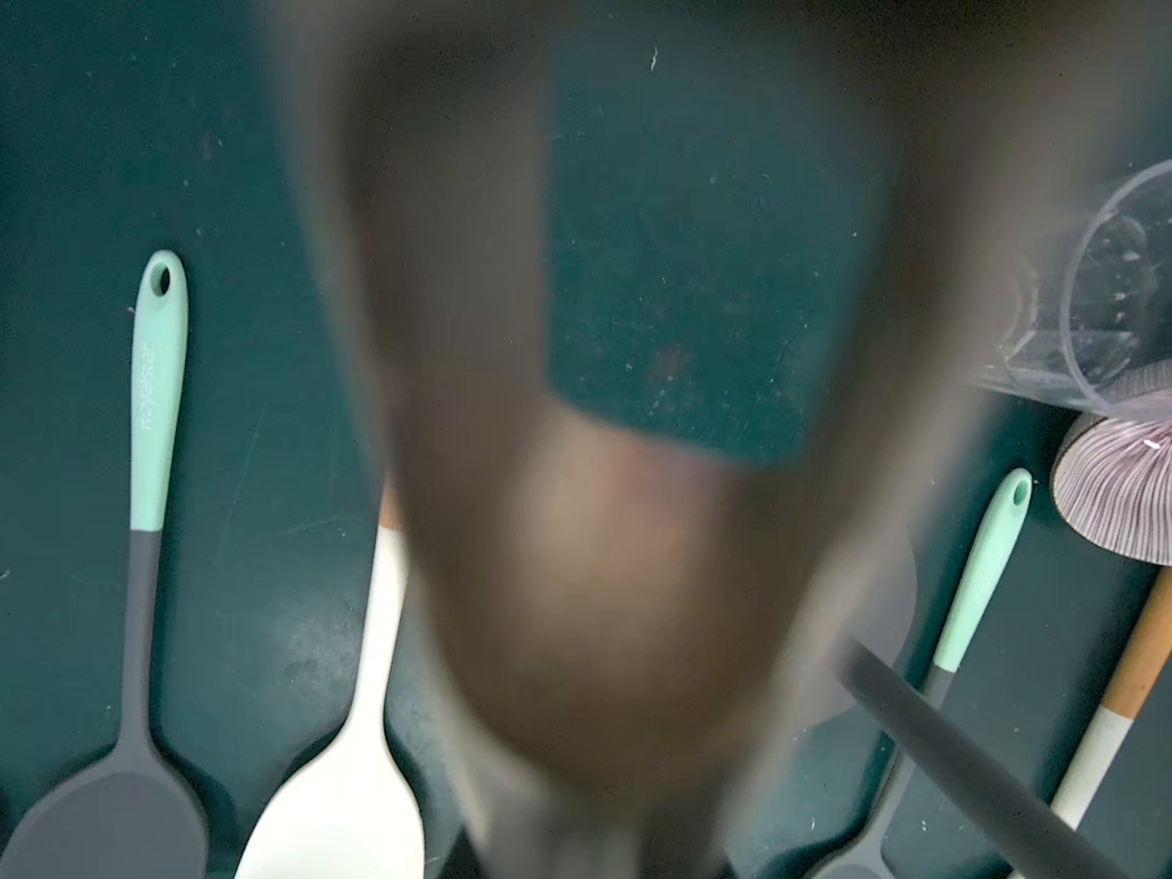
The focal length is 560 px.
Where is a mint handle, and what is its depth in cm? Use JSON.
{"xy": [162, 292], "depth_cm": 24.0}
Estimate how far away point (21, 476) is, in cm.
24.8
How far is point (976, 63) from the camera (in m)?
0.257
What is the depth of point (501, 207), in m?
0.244
